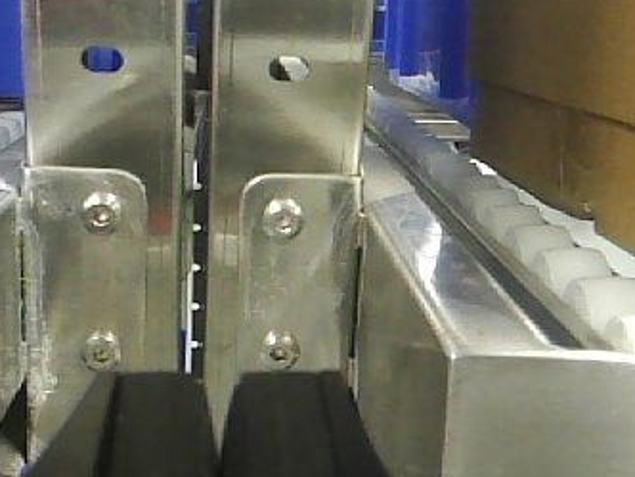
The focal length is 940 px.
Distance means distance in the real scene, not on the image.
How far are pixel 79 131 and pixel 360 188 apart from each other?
8.9cm

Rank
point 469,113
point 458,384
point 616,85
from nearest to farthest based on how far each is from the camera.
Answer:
1. point 458,384
2. point 616,85
3. point 469,113

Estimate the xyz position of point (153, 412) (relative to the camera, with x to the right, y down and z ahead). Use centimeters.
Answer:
(-1.7, 1.8, 9.8)

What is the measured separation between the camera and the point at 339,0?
273 mm

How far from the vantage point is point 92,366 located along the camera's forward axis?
0.297 m

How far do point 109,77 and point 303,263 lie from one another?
84 mm

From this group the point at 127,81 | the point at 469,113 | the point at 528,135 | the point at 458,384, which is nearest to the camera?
the point at 458,384

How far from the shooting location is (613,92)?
39.6 cm

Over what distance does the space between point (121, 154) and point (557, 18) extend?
0.819 ft

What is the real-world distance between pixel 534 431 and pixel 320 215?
0.125m

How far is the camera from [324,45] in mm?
276

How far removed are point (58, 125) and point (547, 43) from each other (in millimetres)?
269

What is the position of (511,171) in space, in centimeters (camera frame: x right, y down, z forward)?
(10.2, -3.6, 51.7)

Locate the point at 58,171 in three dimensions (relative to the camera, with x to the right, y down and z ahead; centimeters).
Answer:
(-7.8, -2.0, 27.7)

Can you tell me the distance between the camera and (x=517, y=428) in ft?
0.606

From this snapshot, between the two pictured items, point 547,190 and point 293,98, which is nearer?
point 293,98

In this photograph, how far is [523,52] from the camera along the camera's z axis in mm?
491

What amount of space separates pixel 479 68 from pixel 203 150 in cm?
31.5

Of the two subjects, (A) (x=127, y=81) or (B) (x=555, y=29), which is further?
(B) (x=555, y=29)

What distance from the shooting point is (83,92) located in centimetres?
27.1

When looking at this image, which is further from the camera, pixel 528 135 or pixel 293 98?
pixel 528 135

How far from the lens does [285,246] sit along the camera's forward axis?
0.299 m

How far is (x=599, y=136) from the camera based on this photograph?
415 mm
